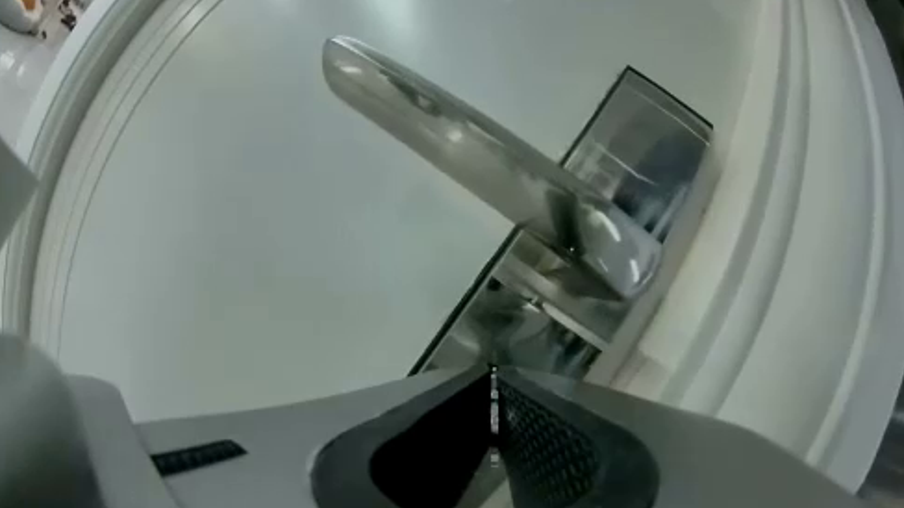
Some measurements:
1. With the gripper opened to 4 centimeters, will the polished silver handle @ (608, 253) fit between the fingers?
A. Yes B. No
A. Yes
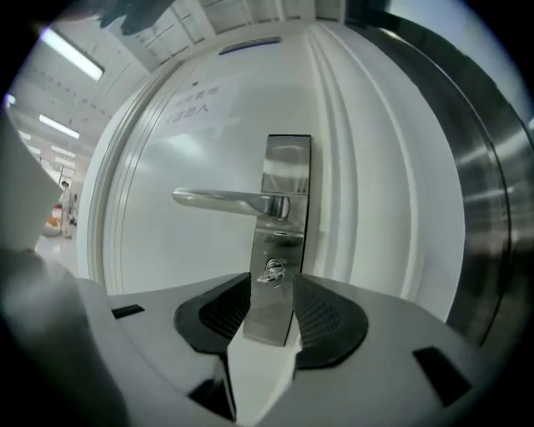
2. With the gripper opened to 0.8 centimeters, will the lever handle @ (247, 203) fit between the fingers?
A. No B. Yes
A. No
